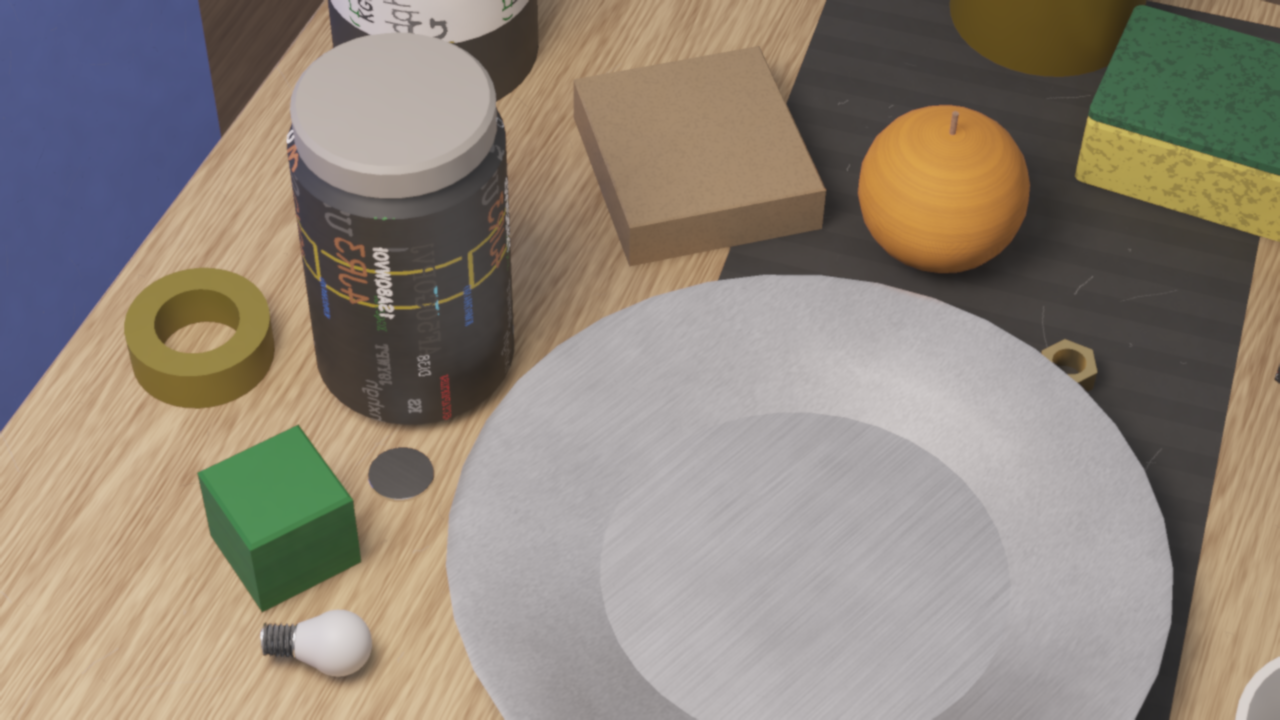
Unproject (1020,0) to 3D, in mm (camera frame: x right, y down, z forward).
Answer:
(158, -149, 983)

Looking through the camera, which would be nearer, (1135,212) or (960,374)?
(960,374)

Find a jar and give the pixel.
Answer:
(403,226)

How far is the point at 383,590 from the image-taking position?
834mm

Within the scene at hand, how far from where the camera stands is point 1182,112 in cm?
93.7

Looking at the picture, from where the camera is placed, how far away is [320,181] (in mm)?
797

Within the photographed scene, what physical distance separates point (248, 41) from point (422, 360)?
1.577 meters

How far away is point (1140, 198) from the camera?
0.960 meters

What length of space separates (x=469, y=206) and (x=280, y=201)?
17.8 cm

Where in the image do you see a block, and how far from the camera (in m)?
(280,517), 0.805 m

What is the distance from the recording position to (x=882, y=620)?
0.823 m

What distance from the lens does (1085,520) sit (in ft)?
2.757

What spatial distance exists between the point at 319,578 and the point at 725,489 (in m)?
0.149

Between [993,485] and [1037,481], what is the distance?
1.6cm

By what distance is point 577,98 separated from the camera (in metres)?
0.970

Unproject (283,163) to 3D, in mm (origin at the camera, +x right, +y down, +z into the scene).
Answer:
(-146, -80, 970)

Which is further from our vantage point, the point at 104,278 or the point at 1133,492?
the point at 104,278

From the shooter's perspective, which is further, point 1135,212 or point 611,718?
point 1135,212

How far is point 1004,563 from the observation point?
84.0cm
